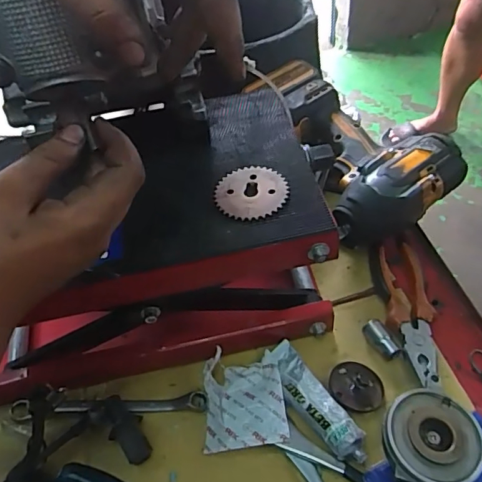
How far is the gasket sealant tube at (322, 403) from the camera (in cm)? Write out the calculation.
Edge pixels: (271, 351), (363, 463)
Actual size across the line of sight ≈ 13.2 cm
Size in pixels = √((363 - 271)² + (463 - 351)²) = 145 px
Focal length ≈ 480 px
Distance = focal length × actual size / size in pixels = 480 × 13.2 / 145 = 43.7 cm
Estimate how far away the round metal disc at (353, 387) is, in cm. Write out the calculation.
Edge pixels: (328, 387), (383, 387)
Actual size across the line of sight ≈ 5.2 cm
Size in pixels = 383 - 328 = 55 px
Distance = focal length × actual size / size in pixels = 480 × 5.2 / 55 = 45.4 cm
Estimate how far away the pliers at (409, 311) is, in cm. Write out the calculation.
Edge pixels: (381, 244), (426, 388)
Actual size across the line of sight ≈ 15.3 cm
Size in pixels = √((426 - 381)² + (388 - 244)²) = 151 px
Distance = focal length × actual size / size in pixels = 480 × 15.3 / 151 = 48.6 cm
